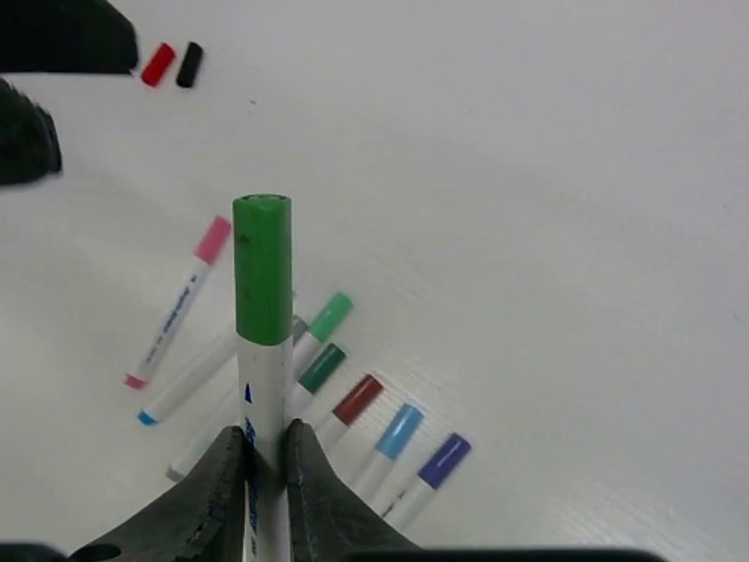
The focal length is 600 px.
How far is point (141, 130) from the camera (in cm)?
42.3
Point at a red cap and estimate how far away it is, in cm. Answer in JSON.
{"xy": [369, 387], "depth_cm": 33.2}
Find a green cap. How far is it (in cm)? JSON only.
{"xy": [261, 216], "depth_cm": 11.5}
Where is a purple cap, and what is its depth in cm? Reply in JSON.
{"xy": [435, 470], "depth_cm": 31.2}
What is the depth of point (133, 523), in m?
0.085
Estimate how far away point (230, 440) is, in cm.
12.8
